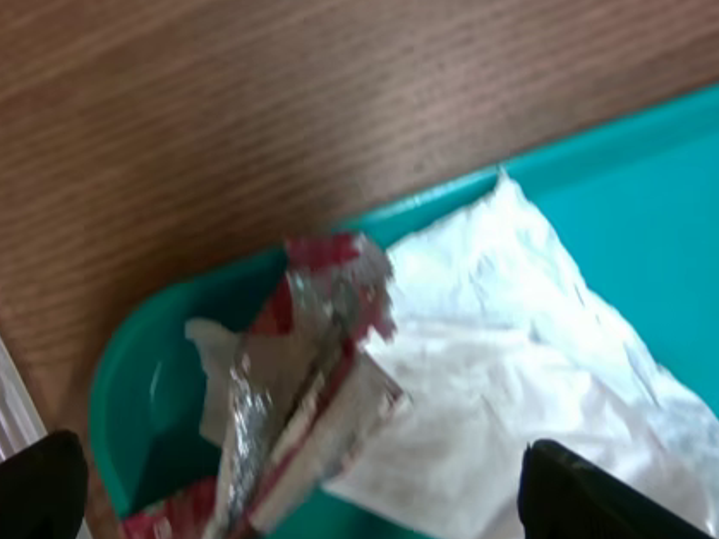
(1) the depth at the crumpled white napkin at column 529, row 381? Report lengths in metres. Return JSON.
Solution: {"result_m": 0.170}
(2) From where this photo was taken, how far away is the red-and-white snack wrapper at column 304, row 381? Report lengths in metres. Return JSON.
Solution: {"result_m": 0.122}
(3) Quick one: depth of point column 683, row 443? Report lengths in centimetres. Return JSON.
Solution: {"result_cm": 16.7}
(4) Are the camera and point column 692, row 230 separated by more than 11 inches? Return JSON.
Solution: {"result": false}
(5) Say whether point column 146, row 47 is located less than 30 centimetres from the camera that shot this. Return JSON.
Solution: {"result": true}
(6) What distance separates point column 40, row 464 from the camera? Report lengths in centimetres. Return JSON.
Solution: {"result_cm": 7.5}
